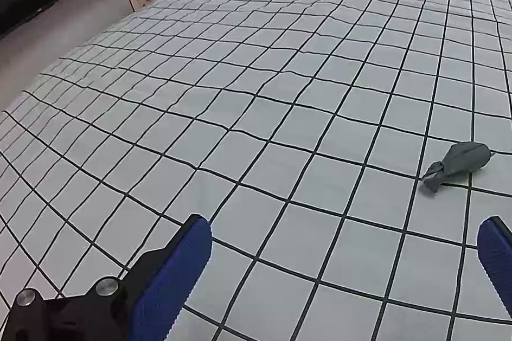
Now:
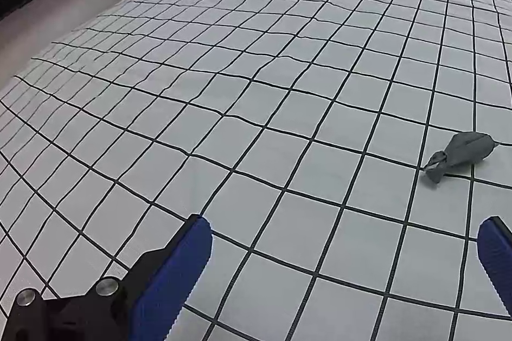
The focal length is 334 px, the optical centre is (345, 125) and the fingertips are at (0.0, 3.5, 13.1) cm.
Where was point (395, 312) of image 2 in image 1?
[394, 316]
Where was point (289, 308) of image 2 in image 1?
[292, 313]
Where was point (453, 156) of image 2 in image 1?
[451, 165]
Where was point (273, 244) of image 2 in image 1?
[277, 253]
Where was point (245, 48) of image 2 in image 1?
[250, 64]
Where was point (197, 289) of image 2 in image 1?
[201, 292]
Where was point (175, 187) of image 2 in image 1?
[183, 199]
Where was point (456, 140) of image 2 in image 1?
[454, 150]
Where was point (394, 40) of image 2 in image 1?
[394, 53]
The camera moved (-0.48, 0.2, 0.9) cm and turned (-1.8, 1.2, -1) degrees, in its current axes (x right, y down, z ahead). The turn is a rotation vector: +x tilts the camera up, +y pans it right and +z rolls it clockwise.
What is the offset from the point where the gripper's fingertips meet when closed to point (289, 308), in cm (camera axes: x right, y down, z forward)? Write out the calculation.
In image 1: (292, 313)
Lens distortion: too large to triangulate
Depth by eye ≈ 15.0 cm
Right of the camera ≈ -2.9 cm
Down from the camera ≈ 9.3 cm
Offset = (right, down, depth) − fingertips = (-2.9, 9.3, 15.0) − (0.0, 3.5, 13.1) = (-2.9, 5.8, 1.9) cm
Would the fingertips close on that exact spot? no
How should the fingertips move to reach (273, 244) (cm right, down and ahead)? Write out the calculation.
In image 1: (277, 253)
Lens distortion: small
With the camera's turn undone = (277, 253) rotated by (1.8, -1.2, 1) degrees = (268, 240)
Parallax in x = 268 − 273 = -5 px, too small to triangulate
Depth by eye ≈ 17.8 cm
Right of the camera ≈ -4.1 cm
Down from the camera ≈ 6.7 cm
Offset = (right, down, depth) − fingertips = (-4.1, 6.7, 17.8) − (0.0, 3.5, 13.1) = (-4.1, 3.2, 4.7) cm
Would the fingertips close on that exact spot? no
